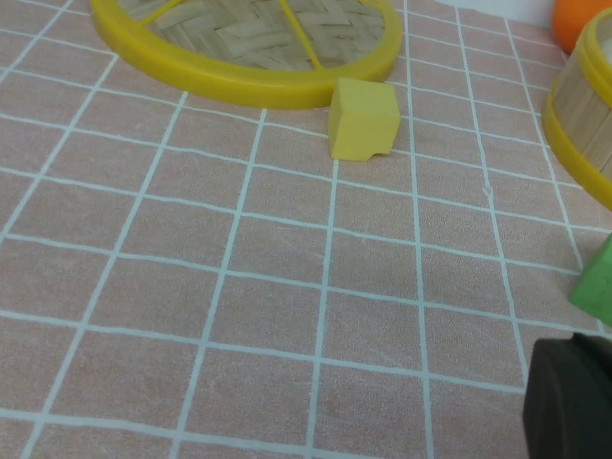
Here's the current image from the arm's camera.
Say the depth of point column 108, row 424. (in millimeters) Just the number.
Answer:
225
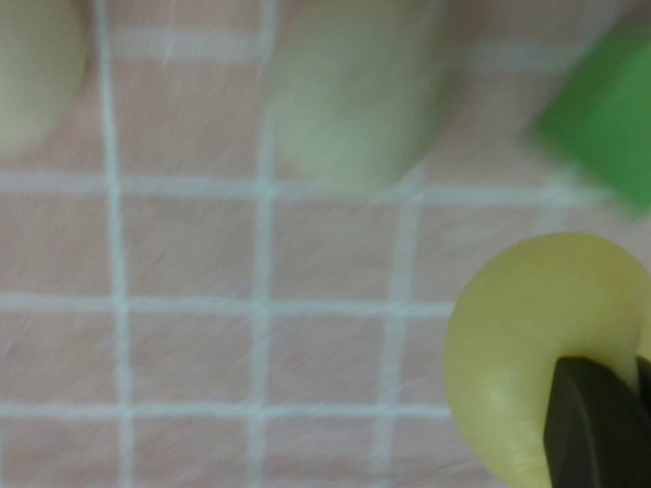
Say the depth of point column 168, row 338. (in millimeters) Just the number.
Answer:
199
